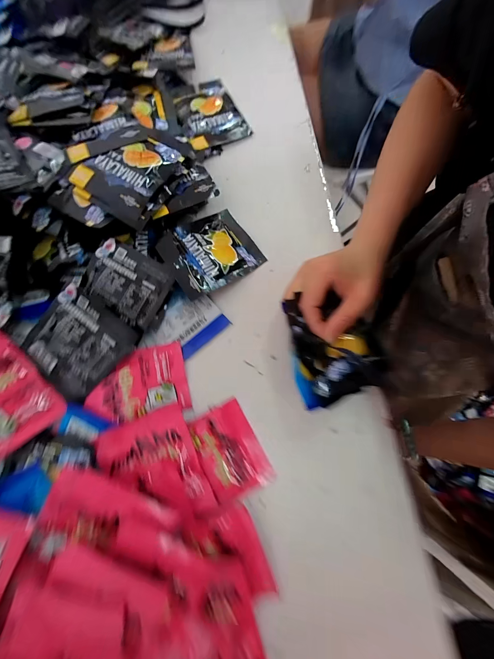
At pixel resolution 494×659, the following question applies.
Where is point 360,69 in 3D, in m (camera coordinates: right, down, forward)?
(0.249, -0.574, 0.587)

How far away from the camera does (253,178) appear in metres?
0.349

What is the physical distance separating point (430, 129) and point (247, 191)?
0.200 meters

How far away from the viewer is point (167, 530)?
0.747ft

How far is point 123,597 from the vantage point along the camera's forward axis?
19.6cm

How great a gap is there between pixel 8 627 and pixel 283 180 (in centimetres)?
49.5

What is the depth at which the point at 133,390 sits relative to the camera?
278mm

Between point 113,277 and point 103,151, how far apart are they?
5.37 inches

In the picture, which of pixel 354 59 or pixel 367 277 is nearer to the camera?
pixel 367 277

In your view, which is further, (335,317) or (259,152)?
(259,152)

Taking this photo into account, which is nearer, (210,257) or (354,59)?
(210,257)

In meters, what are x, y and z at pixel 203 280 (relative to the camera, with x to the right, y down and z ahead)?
(-0.048, -0.054, 0.293)

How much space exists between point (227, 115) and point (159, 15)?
0.226 metres

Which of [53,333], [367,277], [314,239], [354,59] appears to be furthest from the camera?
[354,59]

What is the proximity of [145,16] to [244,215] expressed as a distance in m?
0.373

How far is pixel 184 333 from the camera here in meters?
0.299

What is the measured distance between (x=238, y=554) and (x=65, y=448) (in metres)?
0.191

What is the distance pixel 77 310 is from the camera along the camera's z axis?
0.269 m

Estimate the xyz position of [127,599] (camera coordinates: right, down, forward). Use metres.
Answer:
(-0.088, 0.198, 0.196)

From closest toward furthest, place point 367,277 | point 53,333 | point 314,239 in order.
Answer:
1. point 367,277
2. point 53,333
3. point 314,239

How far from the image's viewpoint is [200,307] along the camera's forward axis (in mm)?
304

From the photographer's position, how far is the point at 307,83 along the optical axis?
2.079ft

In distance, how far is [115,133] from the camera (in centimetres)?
29.2
